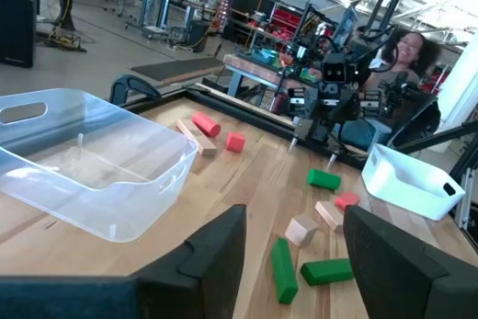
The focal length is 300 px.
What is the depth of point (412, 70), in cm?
59.6
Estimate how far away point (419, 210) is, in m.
0.657
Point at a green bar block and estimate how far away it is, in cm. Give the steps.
Position in the image: (327, 271)
Opposite edges: (325, 260), (328, 283)
Span in pixels = √((328 − 325)² + (283 − 260)²) = 23 px
Physical span ≈ 2.7 cm
Distance from the camera = focal length × physical span ÷ span in pixels = 300 × 2.7 ÷ 23 = 35.2 cm
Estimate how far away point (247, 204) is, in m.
0.455
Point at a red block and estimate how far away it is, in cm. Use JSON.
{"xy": [202, 120], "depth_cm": 62.5}
